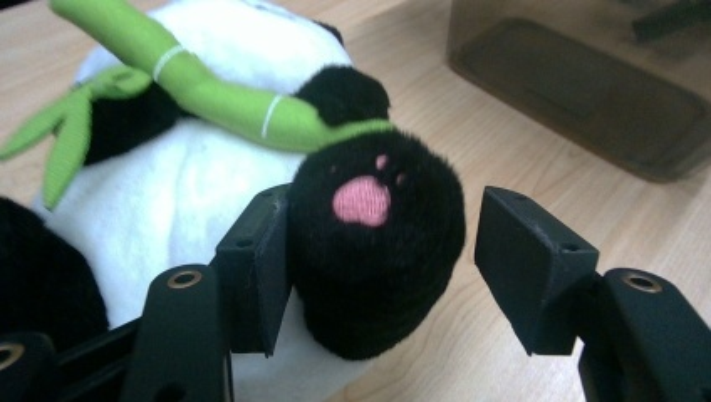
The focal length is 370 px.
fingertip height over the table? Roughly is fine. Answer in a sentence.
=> The tips are 9 cm up.
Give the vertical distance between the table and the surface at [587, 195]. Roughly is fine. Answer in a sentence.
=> It's 0 cm up.
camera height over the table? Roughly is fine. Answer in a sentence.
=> The camera is at 19 cm.
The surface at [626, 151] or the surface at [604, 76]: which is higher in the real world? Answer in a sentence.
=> It's the surface at [604, 76].
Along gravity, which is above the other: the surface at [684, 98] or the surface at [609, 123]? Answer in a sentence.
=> The surface at [684, 98] is higher.
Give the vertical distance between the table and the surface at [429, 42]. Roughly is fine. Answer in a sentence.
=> Its height is 0 cm.
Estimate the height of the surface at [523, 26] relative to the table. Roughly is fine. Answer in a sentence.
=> It's 7 cm up.
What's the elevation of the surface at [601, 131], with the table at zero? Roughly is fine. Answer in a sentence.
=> It's 2 cm up.
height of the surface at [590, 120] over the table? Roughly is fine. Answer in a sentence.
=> It's 3 cm up.
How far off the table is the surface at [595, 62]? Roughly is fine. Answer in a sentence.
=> Its height is 7 cm.
